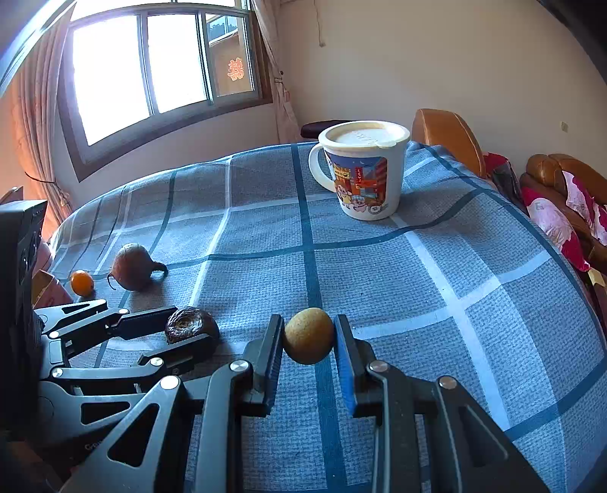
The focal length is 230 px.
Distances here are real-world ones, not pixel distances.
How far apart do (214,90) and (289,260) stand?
6.224ft

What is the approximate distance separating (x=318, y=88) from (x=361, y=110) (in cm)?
49.8

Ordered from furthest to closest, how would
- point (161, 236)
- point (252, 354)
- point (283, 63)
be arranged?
1. point (283, 63)
2. point (161, 236)
3. point (252, 354)

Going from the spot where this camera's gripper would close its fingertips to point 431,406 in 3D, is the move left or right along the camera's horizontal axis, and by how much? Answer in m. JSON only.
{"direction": "right", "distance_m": 0.042}

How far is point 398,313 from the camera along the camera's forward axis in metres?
0.16

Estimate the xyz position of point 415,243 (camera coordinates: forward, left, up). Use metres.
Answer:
(0.206, -0.105, 0.017)

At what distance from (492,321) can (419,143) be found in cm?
28.8

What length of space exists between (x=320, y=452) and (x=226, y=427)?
0.08 m

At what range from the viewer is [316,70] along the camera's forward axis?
5.762ft

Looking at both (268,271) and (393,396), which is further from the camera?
(268,271)

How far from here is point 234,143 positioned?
1688 millimetres

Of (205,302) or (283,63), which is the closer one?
(205,302)

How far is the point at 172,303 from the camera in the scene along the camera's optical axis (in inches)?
7.54

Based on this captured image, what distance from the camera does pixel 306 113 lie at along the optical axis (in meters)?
2.12

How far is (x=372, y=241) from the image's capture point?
23.1 cm

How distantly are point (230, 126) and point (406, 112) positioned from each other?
1585 millimetres

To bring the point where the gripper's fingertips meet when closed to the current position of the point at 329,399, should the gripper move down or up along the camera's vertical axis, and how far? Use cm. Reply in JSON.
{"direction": "down", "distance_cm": 4.7}

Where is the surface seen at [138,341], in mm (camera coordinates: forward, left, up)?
(158, 149, -71)

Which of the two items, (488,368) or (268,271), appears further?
(268,271)

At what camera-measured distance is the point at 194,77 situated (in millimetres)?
1206

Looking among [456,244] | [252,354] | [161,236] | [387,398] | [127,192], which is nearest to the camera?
[387,398]

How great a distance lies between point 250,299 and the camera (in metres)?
0.19

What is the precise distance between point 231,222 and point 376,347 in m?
0.23

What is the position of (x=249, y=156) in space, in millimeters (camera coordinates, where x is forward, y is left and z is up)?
(328, 88, 162)

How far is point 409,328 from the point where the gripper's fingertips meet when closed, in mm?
76

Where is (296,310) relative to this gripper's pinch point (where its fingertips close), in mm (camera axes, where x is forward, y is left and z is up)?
(45, 8, -1)

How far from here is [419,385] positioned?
0.07 metres
